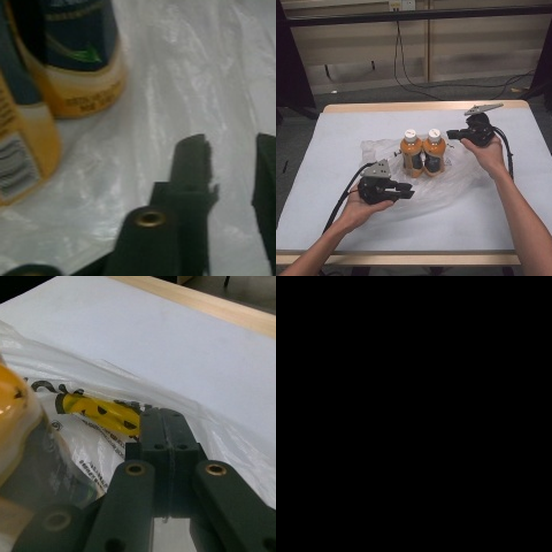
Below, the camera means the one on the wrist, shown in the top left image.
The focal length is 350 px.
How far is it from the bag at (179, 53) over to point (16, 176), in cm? My estimate is 12.8 centimetres.
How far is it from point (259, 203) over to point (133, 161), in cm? My estimate is 9.6 centimetres.
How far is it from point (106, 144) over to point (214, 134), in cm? My estimate is 5.9 centimetres.
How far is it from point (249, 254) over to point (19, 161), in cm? My estimate is 10.6 centimetres.
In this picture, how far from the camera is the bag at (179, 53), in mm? I'd estimate 227 millimetres.
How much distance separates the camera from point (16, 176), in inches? It's about 6.1 inches away.
